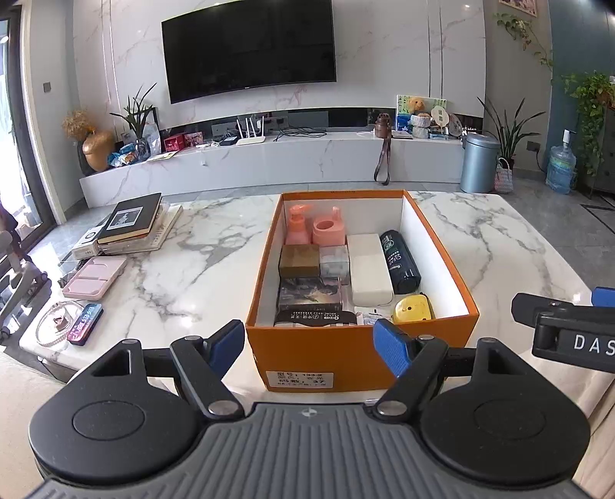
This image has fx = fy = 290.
Going straight from the surface at (472, 98) to the orange box at (361, 357) covers 2.27 metres.
Measured from the camera, the surface at (259, 135) is 1.92 metres away.
Measured from the camera, the orange box at (361, 357) is 0.26 metres away.
